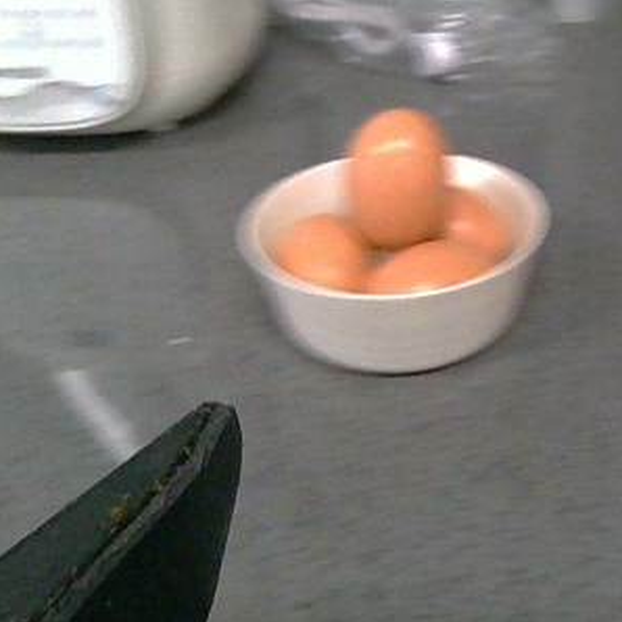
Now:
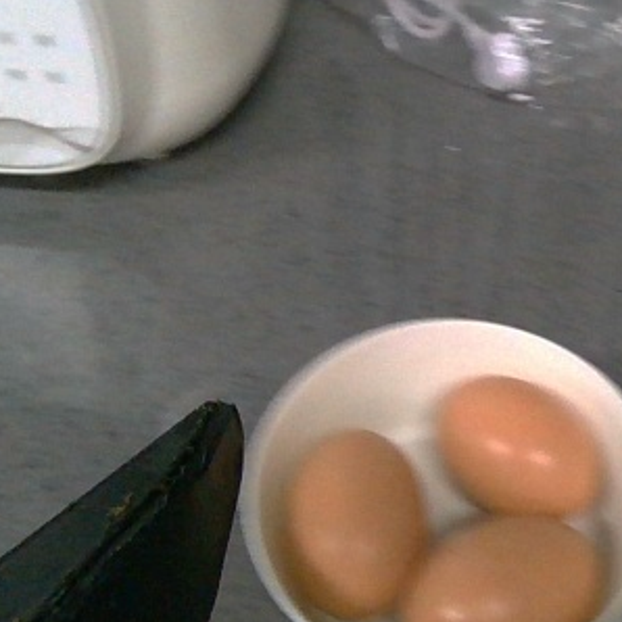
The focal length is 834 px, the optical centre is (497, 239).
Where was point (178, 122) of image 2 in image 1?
[184, 88]
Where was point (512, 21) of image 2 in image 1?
[440, 19]
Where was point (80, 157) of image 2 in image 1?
[111, 110]
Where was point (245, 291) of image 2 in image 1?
[242, 196]
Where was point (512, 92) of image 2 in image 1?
[447, 74]
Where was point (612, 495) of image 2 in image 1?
[518, 245]
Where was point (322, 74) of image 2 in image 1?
[295, 78]
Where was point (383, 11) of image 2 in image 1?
[342, 34]
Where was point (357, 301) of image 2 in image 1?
hidden
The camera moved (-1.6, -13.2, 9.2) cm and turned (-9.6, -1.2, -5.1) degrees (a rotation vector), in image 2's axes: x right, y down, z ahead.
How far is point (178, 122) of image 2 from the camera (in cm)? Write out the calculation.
In image 1: (184, 88)
Lens distortion: small
Corrected for the turn = (184, 88) rotated by (9.6, 1.2, 5.1) degrees = (211, -89)
Disparity in y = -89 - 122 = -211 px
Pixels from centre = -89 - 239 = -328 px
Depth = (focal length * move down - pixels from centre * move ahead) / disparity = (834 * (-13.2) - (-328) * 9.2) / (-211) = (-11008.8 - (-3017.6)) / (-211) = -7991.2 / (-211) = 37.9 cm
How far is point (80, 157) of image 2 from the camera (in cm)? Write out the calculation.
In image 1: (111, 110)
Lens distortion: small
Corrected for the turn = (111, 110) rotated by (9.6, 1.2, 5.1) degrees = (135, -71)
Disparity in y = -71 - 157 = -228 px
Pixels from centre = -71 - 239 = -310 px
Depth = (focal length * move down - pixels from centre * move ahead) / disparity = (834 * (-13.2) - (-310) * 9.2) / (-228) = (-11008.8 - (-2852)) / (-228) = -8156.8 / (-228) = 35.8 cm
